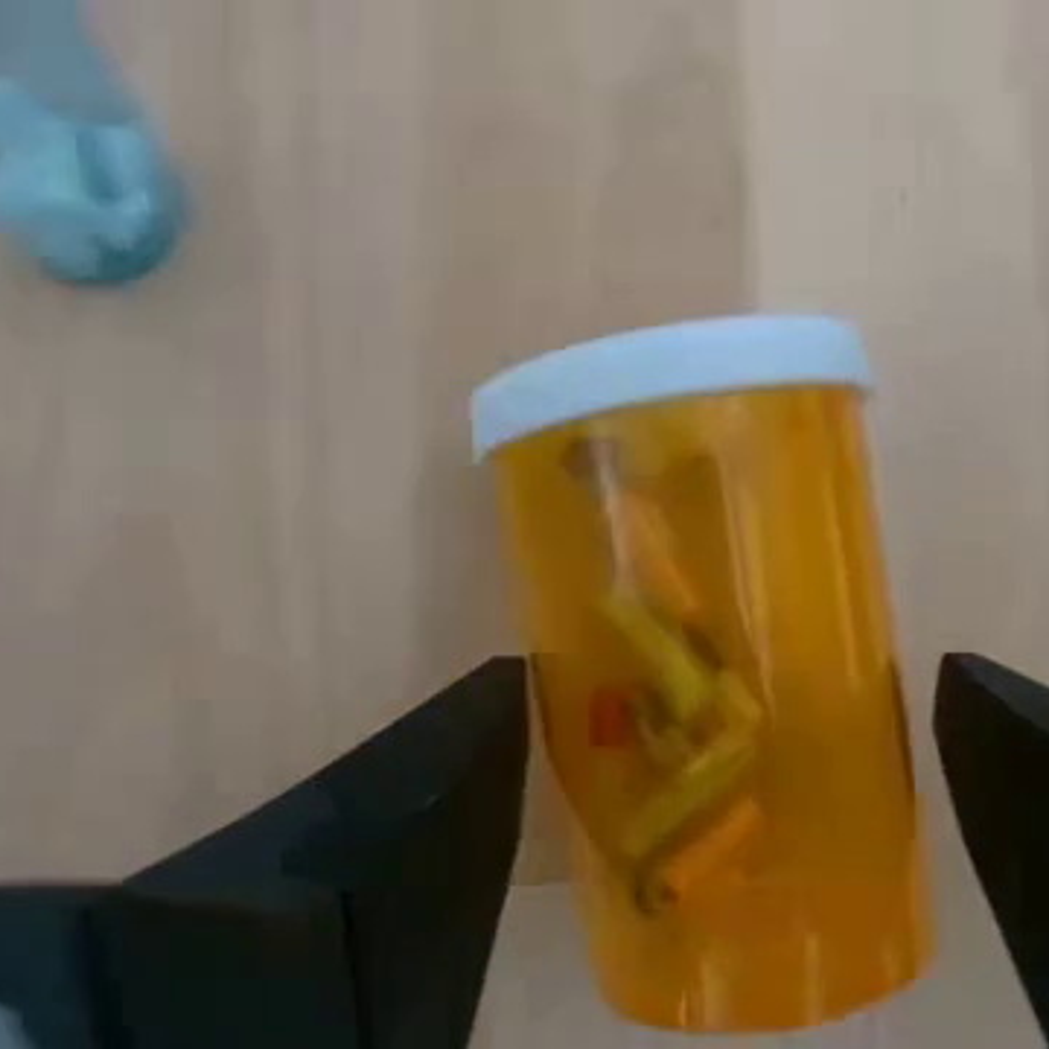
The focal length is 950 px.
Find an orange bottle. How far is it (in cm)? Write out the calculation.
Pixel: (709, 686)
Endpoints: (540, 699), (896, 657)
Span in the image = √((896 − 540)² + (699 − 657)²) = 358 px
Physical span ≈ 3.7 cm
Depth = focal length × physical span ÷ span in the image = 950 × 3.7 ÷ 358 = 9.8 cm
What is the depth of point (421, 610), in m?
0.125
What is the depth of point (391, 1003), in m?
0.065
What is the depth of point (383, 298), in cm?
13.2
